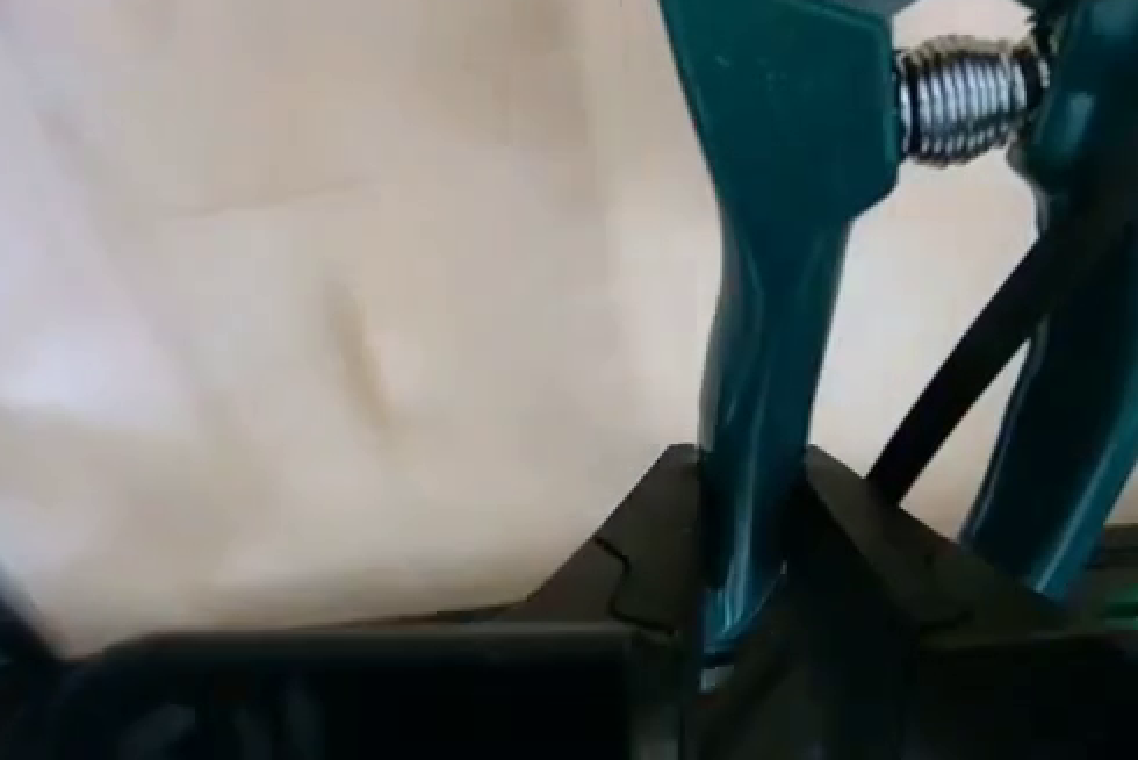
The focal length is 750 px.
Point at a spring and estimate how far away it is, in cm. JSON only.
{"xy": [962, 96], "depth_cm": 6.7}
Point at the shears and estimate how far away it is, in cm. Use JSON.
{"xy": [732, 470], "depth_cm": 8.8}
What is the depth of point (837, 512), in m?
0.081
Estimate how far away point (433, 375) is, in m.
0.184
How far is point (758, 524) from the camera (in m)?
0.090
